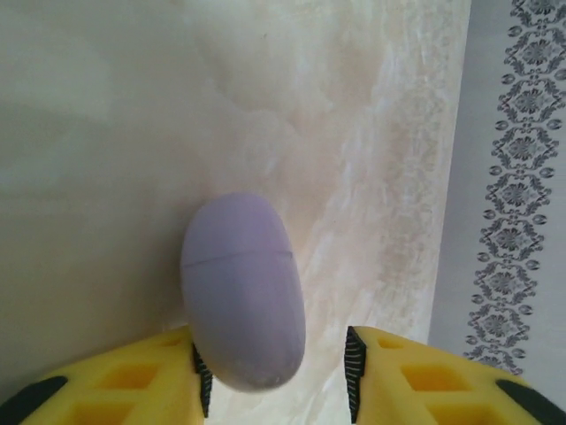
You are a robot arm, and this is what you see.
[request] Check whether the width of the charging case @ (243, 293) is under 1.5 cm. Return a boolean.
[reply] false
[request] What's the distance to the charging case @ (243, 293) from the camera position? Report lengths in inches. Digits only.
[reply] 2.8
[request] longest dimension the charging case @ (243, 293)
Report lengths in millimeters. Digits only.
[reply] 44
